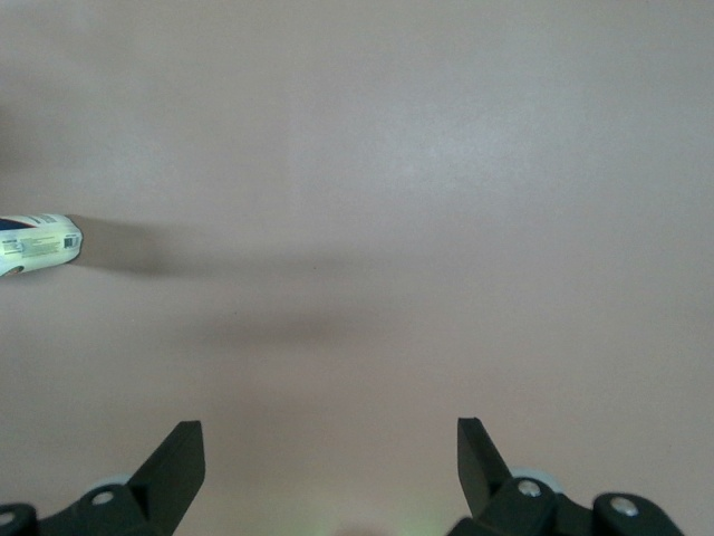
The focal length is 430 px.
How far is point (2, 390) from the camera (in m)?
0.690
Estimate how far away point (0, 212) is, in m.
0.634
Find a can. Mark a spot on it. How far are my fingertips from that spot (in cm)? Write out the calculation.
Where the fingertips would meet: pixel (331, 427), depth ~ 16.4 cm
Can: pixel (39, 243), depth ~ 55.3 cm
Forward = object depth - fingertip depth = 55.3 - 16.4 = 38.9 cm
Right of the fingertips ~ -40.3 cm
Down from the fingertips ~ -9.3 cm
Distance = sqrt(forward**2 + right**2 + down**2) = sqrt(38.9**2 + (-40.3)**2 + (-9.3)**2) = 56.8 cm
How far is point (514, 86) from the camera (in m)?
0.573
